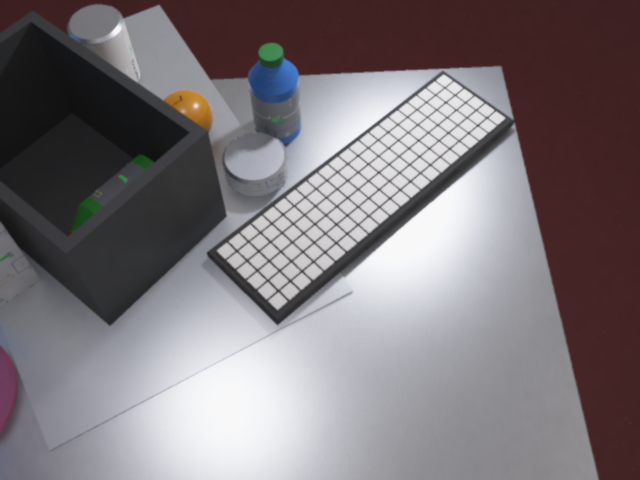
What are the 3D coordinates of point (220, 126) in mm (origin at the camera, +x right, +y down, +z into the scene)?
(-138, -157, 1040)

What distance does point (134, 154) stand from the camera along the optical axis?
3.265ft

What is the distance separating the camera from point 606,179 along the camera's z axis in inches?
68.70

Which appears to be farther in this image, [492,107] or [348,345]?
[492,107]

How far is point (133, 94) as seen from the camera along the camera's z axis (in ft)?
2.792

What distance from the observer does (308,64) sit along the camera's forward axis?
76.75 inches

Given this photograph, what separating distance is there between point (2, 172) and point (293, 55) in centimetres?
110.1

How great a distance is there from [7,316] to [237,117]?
400mm

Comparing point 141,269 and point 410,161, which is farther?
point 410,161

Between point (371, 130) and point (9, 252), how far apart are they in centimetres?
48.0

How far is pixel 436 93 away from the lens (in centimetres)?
104.4

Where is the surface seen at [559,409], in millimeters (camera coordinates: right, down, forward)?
(264, 187, 827)

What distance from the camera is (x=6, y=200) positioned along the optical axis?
77.4 cm

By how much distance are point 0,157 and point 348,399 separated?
1.838 feet

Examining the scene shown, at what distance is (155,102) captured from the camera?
840mm

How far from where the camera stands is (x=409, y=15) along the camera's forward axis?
6.686ft

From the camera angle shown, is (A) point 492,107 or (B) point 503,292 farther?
(A) point 492,107
